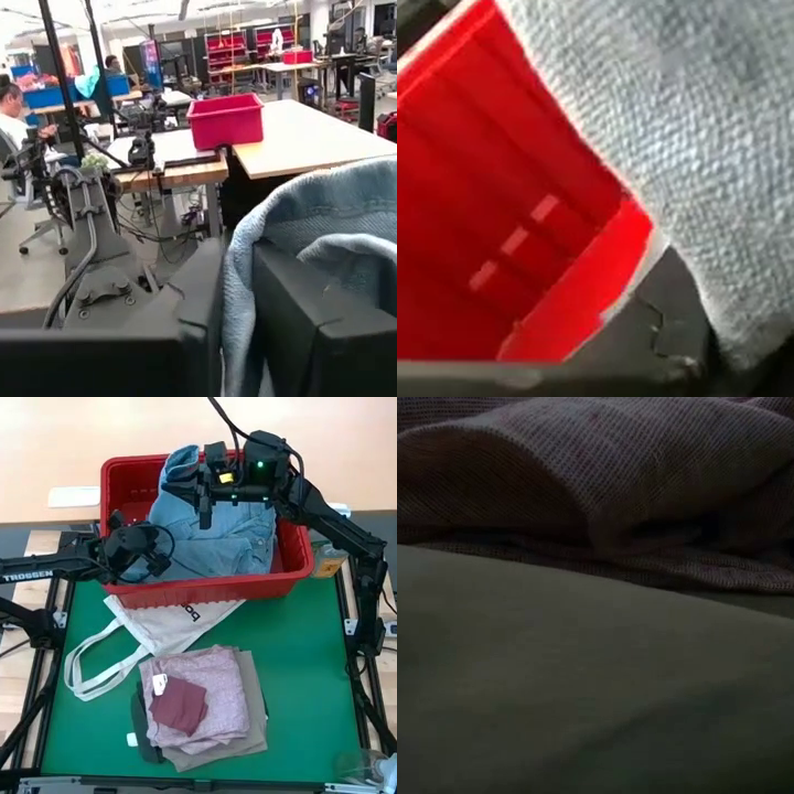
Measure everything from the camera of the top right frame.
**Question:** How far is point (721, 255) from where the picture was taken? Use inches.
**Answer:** 2.6 inches

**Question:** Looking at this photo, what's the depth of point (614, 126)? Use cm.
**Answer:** 6.6 centimeters

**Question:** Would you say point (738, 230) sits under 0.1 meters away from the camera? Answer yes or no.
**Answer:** yes

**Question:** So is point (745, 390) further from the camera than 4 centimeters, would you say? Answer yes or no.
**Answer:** yes

